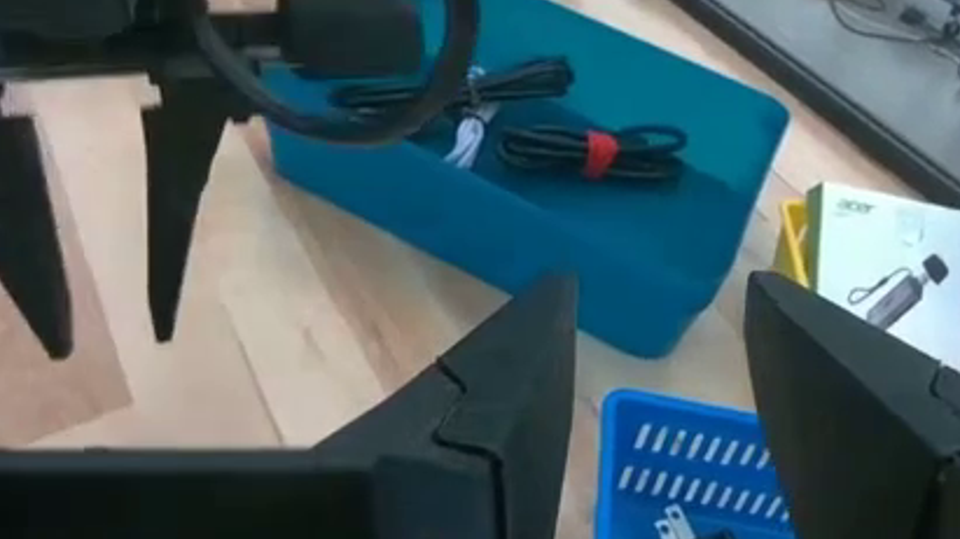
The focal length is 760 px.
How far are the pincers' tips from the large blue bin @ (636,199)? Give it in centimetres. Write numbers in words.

thirty-six centimetres

